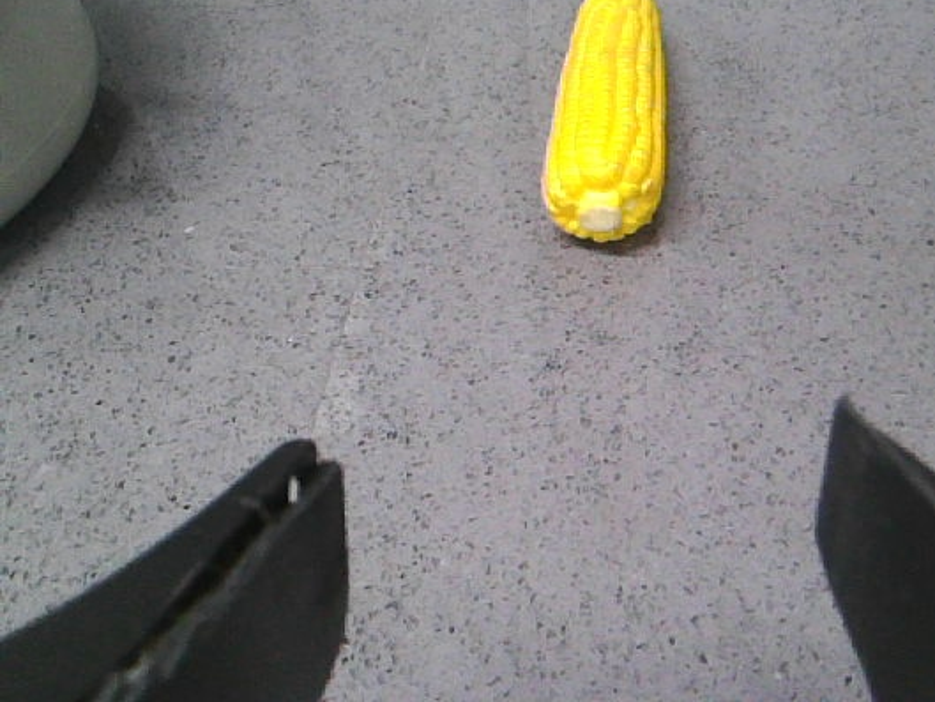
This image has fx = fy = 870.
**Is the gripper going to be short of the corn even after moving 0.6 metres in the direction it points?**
nope

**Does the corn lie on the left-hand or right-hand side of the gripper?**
Aligning the TCP with the corn requires a shift to the right.

